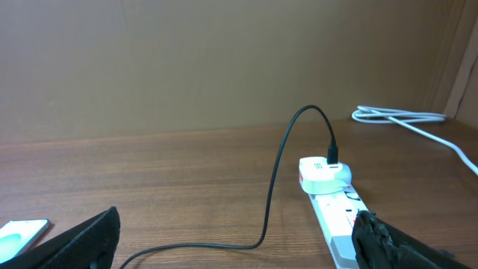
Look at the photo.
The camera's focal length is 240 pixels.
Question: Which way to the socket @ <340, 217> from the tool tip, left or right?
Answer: right

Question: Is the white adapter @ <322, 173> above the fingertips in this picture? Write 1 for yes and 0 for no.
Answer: 1

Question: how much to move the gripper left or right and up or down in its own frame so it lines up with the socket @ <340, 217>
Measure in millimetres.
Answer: 128 millimetres right, 148 millimetres down

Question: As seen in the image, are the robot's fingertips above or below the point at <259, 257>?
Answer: above

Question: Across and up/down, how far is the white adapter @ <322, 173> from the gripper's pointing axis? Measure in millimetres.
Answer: 116 millimetres right, 117 millimetres down

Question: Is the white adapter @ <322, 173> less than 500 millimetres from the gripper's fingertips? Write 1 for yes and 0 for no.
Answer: 1

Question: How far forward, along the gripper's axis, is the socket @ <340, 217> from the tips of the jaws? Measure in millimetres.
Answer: about 160 millimetres

